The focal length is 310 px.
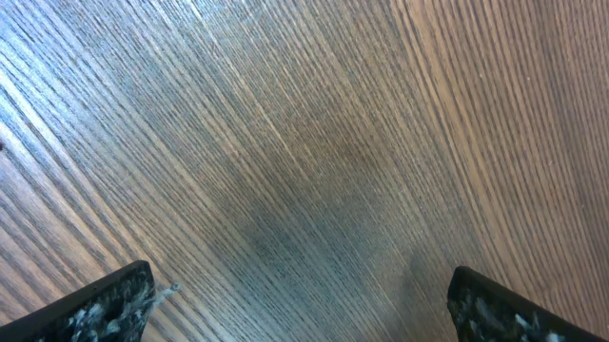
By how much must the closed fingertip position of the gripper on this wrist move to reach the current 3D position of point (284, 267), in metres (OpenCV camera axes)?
(-0.007, 0.006, 0.034)

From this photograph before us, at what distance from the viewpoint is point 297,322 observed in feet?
0.451

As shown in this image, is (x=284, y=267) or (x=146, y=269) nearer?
(x=146, y=269)

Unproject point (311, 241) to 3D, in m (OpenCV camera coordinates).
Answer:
(0.003, 0.029, 0.128)

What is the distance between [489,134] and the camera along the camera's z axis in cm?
12.7

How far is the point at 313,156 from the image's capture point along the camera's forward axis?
0.118 m

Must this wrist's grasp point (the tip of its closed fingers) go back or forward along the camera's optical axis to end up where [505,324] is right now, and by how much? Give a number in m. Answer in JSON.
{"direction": "back", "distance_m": 0.025}

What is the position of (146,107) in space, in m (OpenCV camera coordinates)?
(-0.054, -0.022, 0.104)

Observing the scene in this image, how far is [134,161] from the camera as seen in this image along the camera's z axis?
0.356 feet

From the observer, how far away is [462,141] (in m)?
0.126

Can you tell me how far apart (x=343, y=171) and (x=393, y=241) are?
40mm

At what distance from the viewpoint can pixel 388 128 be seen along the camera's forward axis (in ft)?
0.392

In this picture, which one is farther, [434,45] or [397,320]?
[397,320]

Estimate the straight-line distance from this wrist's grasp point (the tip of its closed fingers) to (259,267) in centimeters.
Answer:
3.7

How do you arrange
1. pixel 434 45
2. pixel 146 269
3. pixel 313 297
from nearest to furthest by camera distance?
pixel 146 269
pixel 434 45
pixel 313 297

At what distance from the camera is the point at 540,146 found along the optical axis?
0.433ft

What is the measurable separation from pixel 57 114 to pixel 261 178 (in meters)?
0.071

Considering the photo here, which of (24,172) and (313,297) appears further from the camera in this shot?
(313,297)

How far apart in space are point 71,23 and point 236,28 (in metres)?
0.050

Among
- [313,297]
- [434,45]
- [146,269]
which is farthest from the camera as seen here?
[313,297]

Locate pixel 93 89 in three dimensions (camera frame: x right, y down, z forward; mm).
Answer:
(-69, -27, 101)

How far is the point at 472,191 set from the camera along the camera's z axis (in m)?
0.133

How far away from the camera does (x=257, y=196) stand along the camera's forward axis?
0.119 meters

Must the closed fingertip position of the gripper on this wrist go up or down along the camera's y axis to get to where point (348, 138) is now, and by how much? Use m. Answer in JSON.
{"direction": "up", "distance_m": 0.047}

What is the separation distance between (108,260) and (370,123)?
0.113 m

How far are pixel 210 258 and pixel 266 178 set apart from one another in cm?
4.0
